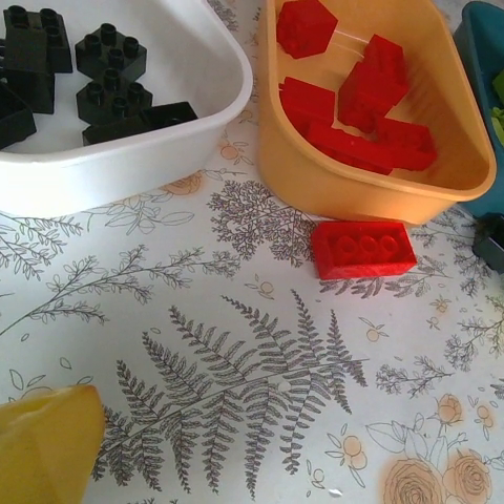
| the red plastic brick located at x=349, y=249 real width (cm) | 3.5 |
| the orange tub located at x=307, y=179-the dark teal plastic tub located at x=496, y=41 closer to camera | orange tub |
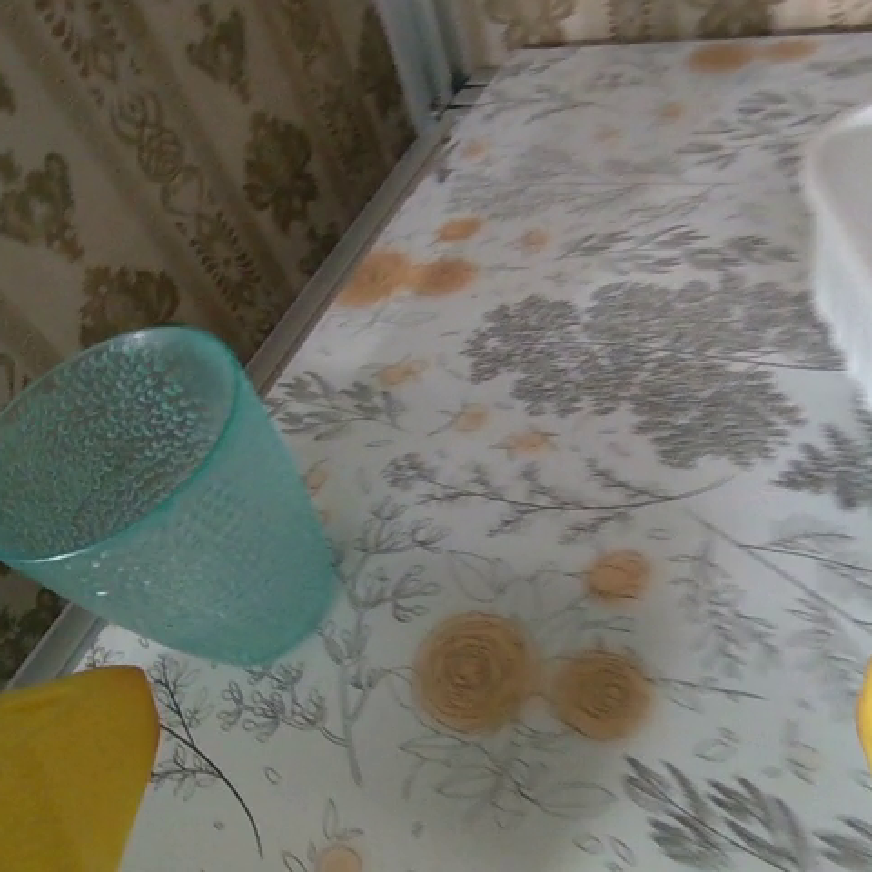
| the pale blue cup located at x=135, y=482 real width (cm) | 7.6 |
